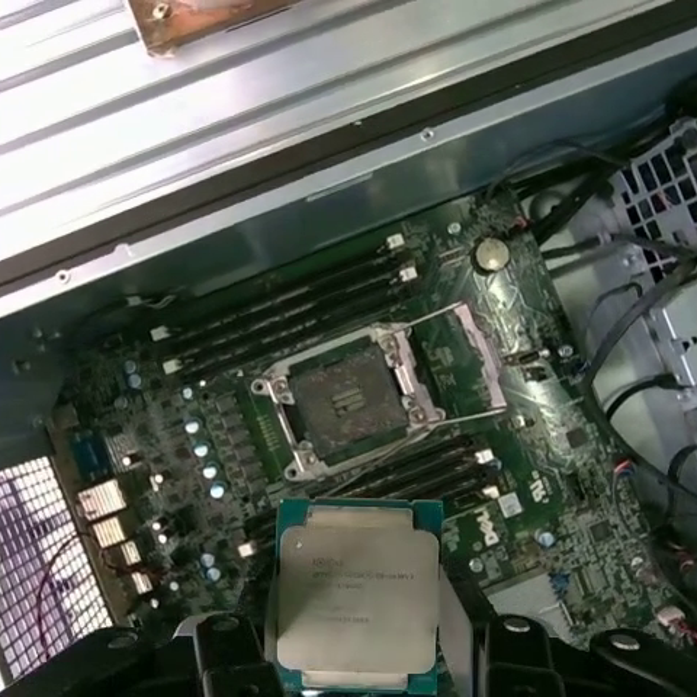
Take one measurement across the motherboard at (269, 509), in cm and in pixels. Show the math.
Actual size ~ 29.8 cm
Edges: (99, 566), (583, 405)
Size in the image = sqrt((583 - 99)**2 + (566 - 405)**2) = 510 px
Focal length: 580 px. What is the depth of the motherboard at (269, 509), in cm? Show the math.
Distance = focal length * actual size / size in the image = 580 * 29.8 / 510 = 33.9 cm
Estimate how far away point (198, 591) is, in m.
0.345
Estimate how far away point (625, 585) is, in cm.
34.7
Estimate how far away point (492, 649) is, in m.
0.102
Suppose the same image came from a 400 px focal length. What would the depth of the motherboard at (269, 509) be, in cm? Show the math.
Distance = focal length * actual size / size in the image = 400 * 29.8 / 510 = 23.4 cm
